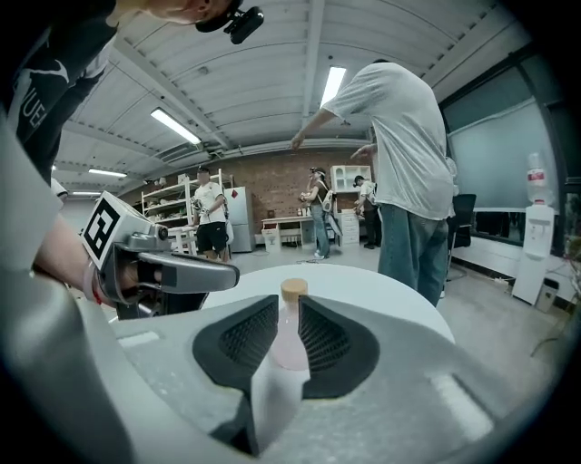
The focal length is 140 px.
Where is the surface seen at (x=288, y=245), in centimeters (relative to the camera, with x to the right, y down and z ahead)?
(-2.8, 38.1, 340.3)

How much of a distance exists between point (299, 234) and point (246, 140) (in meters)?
2.791

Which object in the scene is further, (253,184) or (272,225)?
(253,184)

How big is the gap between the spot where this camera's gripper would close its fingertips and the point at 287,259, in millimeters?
2389

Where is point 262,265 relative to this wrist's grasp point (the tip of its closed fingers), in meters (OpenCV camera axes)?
(-0.446, 0.550, 2.180)

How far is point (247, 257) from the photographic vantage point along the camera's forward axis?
270.7 cm

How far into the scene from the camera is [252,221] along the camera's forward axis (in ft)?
11.149

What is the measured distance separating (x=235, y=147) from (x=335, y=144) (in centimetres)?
262.0

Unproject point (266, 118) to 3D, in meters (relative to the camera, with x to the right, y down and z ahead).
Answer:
(-0.468, -2.292, 2.341)

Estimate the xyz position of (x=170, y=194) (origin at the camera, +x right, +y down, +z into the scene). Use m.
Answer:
(-3.610, -1.080, 3.335)

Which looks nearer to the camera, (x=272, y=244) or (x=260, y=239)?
(x=272, y=244)

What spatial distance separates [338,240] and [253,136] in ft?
10.692

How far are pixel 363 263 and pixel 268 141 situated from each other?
365.0cm

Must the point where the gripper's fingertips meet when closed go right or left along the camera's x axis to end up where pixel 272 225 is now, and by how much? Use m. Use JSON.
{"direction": "left", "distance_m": 0.363}

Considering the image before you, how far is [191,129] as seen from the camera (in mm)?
2114

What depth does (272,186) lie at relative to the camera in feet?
11.185

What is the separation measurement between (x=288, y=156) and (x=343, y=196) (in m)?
1.741

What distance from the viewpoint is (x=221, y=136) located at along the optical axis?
8.563 feet

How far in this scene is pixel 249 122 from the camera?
7.908 ft

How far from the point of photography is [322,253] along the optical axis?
7.482 ft

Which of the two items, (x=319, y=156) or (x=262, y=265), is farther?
(x=319, y=156)

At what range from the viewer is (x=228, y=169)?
339.9 cm

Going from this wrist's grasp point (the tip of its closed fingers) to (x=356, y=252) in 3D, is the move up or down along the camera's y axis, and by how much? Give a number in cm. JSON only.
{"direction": "down", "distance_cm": 36.5}

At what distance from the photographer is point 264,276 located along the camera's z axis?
16.47 inches

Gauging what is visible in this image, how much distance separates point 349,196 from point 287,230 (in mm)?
1793
